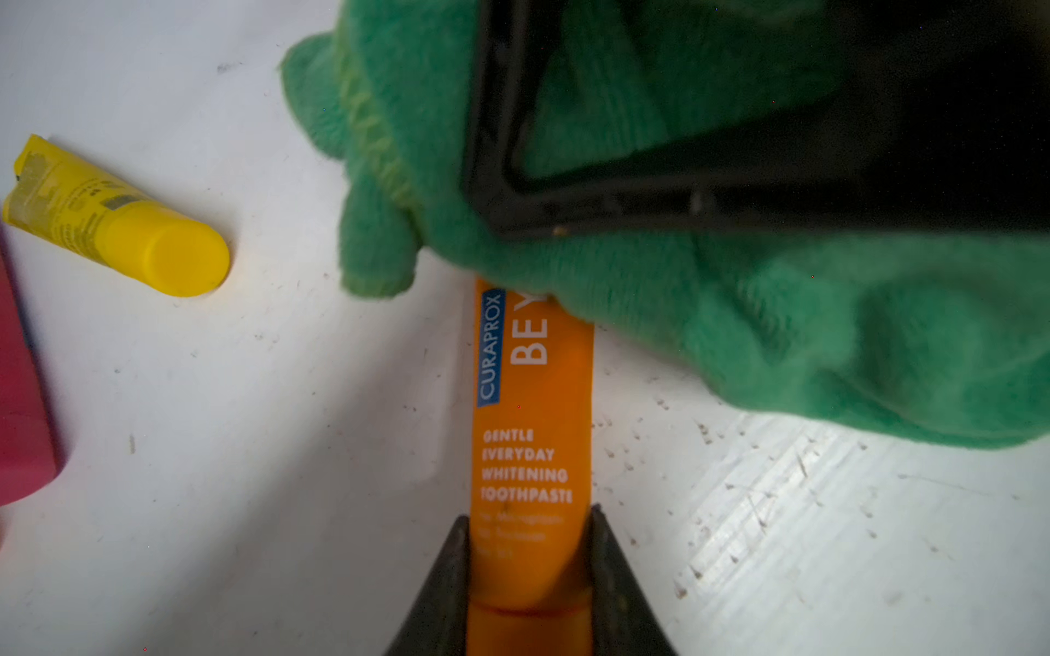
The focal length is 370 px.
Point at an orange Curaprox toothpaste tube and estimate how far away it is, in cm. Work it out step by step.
Position in the image: (534, 351)
Edges: (472, 468), (590, 469)
Size in the image = sqrt((590 - 472)^2 + (469 - 468)^2) = 118 px
Actual size: about 2.9 cm
Distance = focal length * actual size / size in the image = 370 * 2.9 / 118 = 9.1 cm
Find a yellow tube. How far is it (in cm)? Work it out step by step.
Position in the image: (184, 244)
Edges: (97, 262), (136, 189)
Size in the image = sqrt((136 - 97)^2 + (262 - 189)^2) = 83 px
Actual size: about 3.1 cm
Distance = focal length * actual size / size in the image = 370 * 3.1 / 83 = 13.8 cm
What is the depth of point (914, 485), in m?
0.09
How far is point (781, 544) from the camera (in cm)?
9.9
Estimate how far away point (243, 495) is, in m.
0.14
